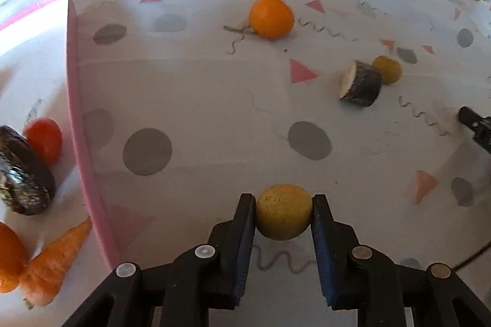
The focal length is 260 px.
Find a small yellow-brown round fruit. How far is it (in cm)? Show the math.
Pixel: (284, 205)
Edges: (255, 212), (311, 212)
Size in pixels = 311 − 255 = 56 px
Real size ≈ 2.3 cm
Distance = focal length × real size ÷ size in pixels = 260 × 2.3 ÷ 56 = 10.7 cm
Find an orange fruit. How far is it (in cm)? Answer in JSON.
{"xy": [270, 17], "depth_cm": 19.6}
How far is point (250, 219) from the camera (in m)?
0.10
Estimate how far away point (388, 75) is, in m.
0.22
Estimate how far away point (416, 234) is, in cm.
15.0
